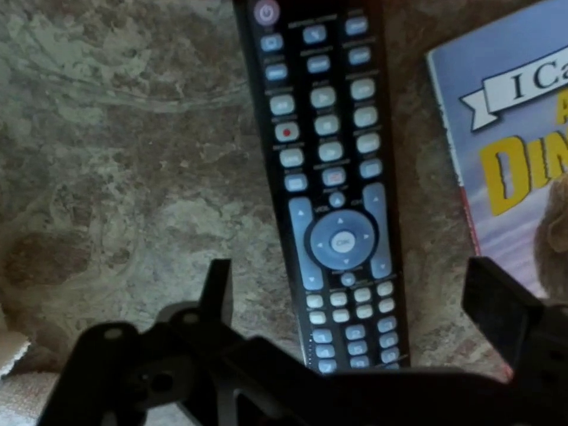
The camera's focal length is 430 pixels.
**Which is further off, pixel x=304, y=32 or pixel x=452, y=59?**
pixel x=452, y=59

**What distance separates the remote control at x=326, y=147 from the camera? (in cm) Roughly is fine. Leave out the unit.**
15

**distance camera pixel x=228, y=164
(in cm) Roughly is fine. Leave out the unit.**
18

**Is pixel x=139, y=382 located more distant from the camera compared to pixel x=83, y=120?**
no

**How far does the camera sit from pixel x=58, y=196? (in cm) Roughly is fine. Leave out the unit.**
18

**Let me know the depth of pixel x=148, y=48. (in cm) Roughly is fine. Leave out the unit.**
16

